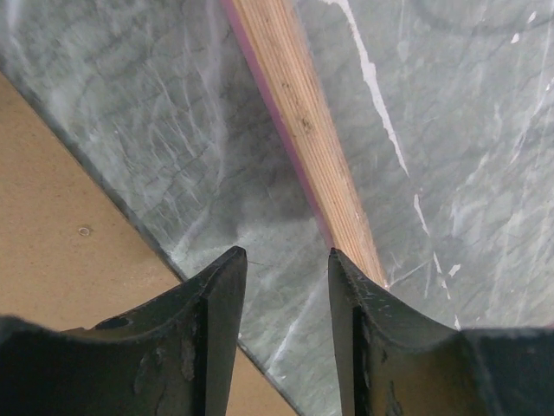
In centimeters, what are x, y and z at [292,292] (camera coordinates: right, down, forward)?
(0.8, 4.1, 18.2)

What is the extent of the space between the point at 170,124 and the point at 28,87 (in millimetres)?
42

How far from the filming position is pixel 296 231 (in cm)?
16.8

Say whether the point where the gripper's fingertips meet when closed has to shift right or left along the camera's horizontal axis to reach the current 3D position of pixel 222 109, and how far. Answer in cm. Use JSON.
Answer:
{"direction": "left", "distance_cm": 2.3}

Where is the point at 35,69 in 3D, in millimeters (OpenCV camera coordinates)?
(-73, -42, 117)

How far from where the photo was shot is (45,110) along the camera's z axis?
12.2 centimetres

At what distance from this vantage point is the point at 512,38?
0.157 metres

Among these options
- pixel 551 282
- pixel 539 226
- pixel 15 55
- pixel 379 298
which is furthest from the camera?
pixel 551 282

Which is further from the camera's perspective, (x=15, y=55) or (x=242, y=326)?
(x=242, y=326)

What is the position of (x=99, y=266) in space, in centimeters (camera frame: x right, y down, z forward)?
(-6.6, 2.2, 14.5)

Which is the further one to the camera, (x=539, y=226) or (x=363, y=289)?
(x=539, y=226)

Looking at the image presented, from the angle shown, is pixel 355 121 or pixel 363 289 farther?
pixel 355 121

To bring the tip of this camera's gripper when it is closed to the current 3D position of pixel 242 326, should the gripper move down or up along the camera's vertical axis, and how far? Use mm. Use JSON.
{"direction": "down", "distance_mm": 39}

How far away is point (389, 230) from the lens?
0.598 feet

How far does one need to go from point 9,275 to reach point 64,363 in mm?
115

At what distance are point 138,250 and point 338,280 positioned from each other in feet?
0.254

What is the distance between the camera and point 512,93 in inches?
6.66

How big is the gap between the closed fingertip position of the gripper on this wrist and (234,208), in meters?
0.028

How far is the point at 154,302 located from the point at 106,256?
0.203 feet

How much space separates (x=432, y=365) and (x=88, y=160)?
12.7cm

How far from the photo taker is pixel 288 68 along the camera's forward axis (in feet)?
0.433

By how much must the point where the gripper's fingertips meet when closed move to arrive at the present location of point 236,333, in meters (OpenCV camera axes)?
(-0.018, 0.028, -0.010)

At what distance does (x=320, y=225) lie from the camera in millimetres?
170

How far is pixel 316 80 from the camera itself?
5.52 inches

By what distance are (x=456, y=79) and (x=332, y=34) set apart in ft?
0.204

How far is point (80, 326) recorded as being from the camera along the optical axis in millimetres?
153

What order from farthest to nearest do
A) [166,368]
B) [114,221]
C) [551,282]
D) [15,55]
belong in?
[551,282]
[114,221]
[15,55]
[166,368]
